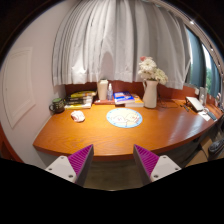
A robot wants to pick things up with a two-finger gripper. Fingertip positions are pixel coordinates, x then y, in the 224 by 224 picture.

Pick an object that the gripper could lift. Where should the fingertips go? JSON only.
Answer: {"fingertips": [[72, 120], [84, 115]]}

